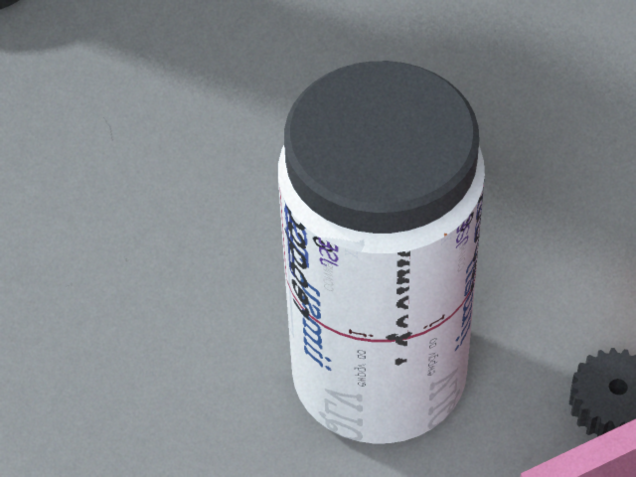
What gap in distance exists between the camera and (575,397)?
2.086 ft

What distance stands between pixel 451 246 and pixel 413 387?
7.8 centimetres

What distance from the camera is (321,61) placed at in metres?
0.754

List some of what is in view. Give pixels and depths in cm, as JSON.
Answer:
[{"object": "jar", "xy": [381, 247], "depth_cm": 53.4}]

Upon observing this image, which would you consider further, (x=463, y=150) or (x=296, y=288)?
(x=296, y=288)

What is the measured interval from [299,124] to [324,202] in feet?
0.096

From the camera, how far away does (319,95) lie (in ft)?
1.793

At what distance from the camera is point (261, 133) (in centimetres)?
73.1

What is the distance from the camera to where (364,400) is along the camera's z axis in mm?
611

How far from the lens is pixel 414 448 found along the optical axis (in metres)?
0.640

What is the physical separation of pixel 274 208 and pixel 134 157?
0.218 feet

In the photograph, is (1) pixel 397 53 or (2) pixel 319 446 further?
(1) pixel 397 53

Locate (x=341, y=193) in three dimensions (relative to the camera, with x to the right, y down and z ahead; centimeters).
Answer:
(0.7, -1.4, 52.4)

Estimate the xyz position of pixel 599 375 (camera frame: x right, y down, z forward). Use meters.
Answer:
(0.106, 0.051, 0.641)

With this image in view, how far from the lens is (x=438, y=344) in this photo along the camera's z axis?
0.590m

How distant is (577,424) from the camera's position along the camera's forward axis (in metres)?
0.644

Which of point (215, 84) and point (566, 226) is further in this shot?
point (215, 84)

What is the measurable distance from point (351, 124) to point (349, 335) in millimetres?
79
